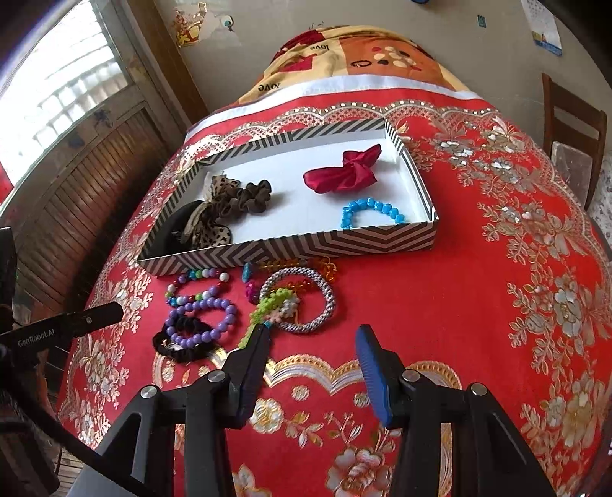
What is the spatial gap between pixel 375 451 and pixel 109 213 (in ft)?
2.360

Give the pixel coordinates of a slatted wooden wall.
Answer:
(96, 184)

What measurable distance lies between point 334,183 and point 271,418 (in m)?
0.226

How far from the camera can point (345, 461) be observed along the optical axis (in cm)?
11.9

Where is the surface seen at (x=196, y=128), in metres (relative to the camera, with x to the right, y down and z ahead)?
(-0.285, -0.366, 0.474)

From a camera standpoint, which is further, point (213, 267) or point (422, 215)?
point (213, 267)

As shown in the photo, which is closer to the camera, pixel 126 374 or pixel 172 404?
pixel 172 404

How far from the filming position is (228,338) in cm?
19.3

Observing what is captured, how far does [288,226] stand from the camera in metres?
0.246

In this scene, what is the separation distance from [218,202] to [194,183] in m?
0.134

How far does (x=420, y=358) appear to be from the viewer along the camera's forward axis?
0.146 m

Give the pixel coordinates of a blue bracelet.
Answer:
(373, 210)

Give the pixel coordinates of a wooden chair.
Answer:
(574, 126)

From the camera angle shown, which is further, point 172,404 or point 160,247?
point 160,247

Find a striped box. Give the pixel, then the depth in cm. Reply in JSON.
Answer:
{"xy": [291, 249], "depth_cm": 19.9}

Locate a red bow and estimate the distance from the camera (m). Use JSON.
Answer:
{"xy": [344, 172], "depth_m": 0.241}

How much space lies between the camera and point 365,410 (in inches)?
5.39

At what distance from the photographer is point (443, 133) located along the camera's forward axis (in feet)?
0.950

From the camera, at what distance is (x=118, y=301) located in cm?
27.0

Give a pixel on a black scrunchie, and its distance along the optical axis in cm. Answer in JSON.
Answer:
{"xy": [183, 353], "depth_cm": 18.7}

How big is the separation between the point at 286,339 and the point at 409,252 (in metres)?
0.128

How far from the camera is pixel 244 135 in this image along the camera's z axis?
39.7cm

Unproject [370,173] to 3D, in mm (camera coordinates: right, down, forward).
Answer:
(64, -100, 220)
